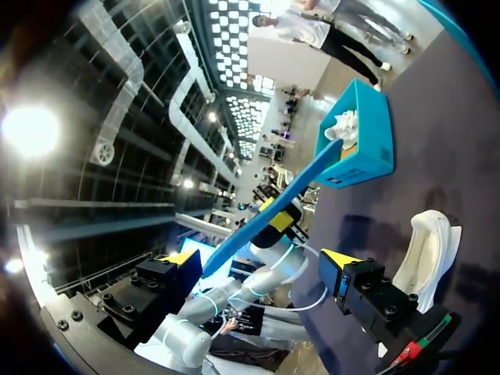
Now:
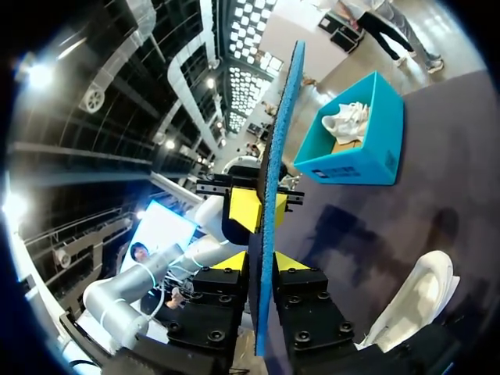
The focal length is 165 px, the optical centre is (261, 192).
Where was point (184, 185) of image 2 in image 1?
[210, 220]
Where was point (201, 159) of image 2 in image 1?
[221, 192]
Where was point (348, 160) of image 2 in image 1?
[352, 163]
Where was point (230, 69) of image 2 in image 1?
[227, 99]
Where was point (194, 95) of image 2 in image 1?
[200, 132]
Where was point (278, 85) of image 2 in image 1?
[277, 103]
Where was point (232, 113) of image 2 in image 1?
[241, 141]
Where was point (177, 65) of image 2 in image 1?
[176, 106]
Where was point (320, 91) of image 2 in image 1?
[318, 99]
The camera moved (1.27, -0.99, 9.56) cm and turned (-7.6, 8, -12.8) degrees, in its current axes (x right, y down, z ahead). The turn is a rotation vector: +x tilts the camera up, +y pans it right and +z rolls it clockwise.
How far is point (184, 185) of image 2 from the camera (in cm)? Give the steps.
Same point in image 1: (210, 220)
Lens distortion: too large to triangulate
Depth by eye ≈ 742.0 cm
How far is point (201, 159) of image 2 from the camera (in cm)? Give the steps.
Same point in image 1: (221, 192)
Lens distortion: small
With the camera's turn undone = (221, 192) rotated by (7.6, -8, 12.8) degrees = (199, 158)
Parallax in x = 199 − 201 = -2 px, too small to triangulate
Depth by eye ≈ 750.6 cm
